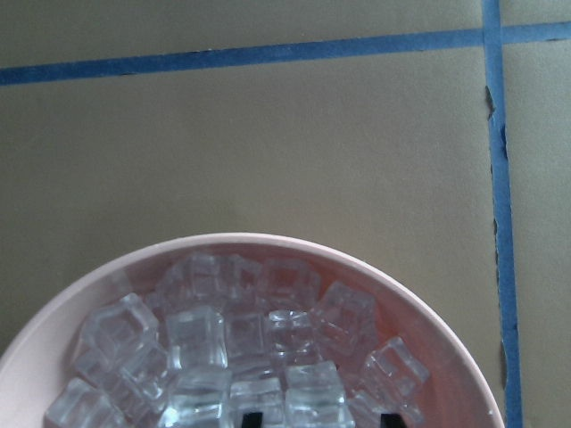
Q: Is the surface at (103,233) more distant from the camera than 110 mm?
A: Yes.
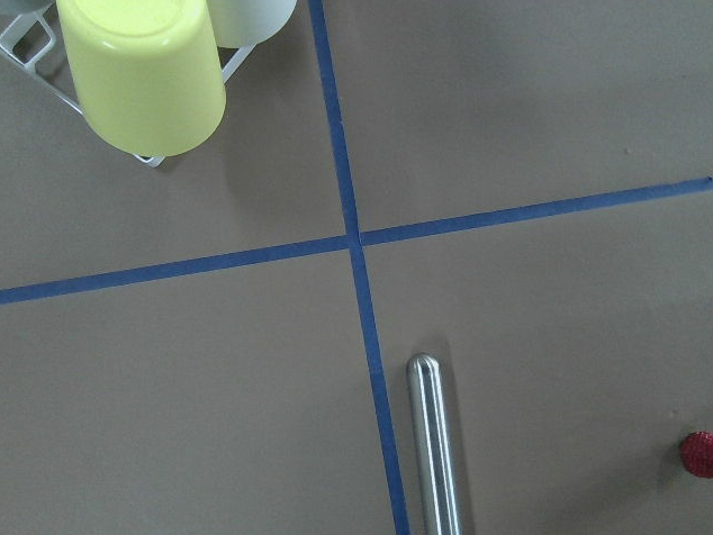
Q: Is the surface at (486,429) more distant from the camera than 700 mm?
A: No.
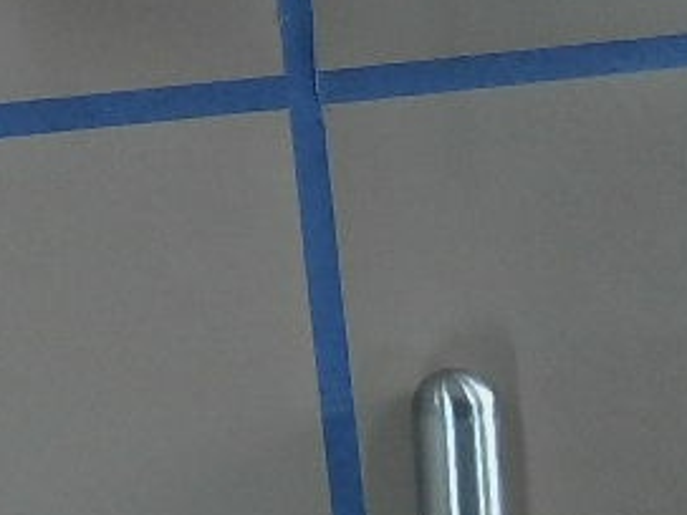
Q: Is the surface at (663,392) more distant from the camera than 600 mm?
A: No.
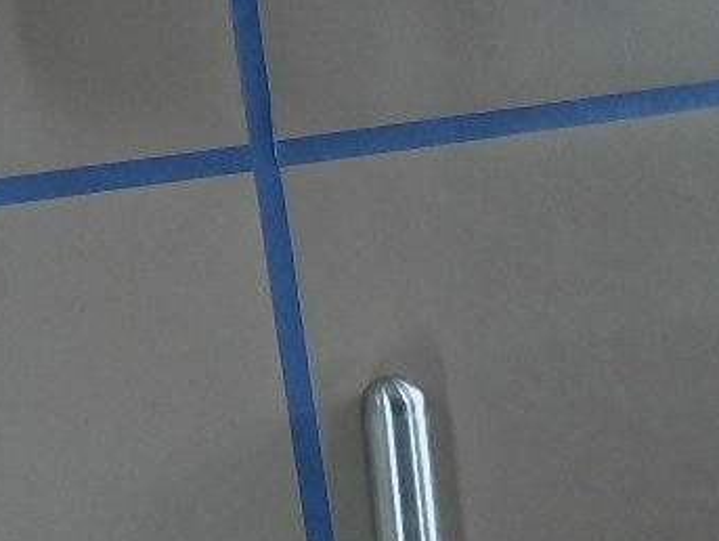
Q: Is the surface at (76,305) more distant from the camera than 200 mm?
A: Yes.
